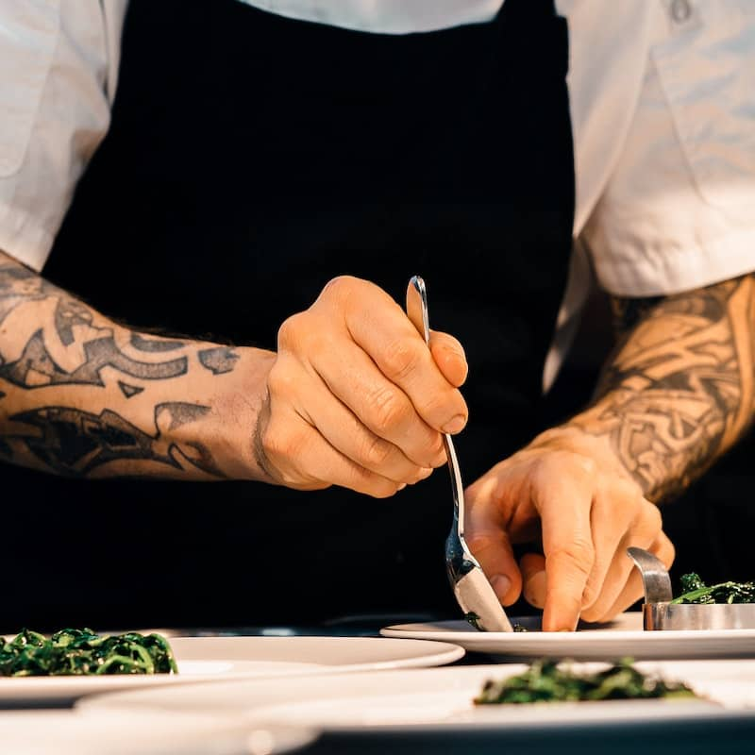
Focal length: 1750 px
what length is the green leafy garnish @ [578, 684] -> close to 0.081 metres
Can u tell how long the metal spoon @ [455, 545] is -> Approximately 0.201 metres.
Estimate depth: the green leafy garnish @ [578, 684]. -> It's 0.705 metres away.
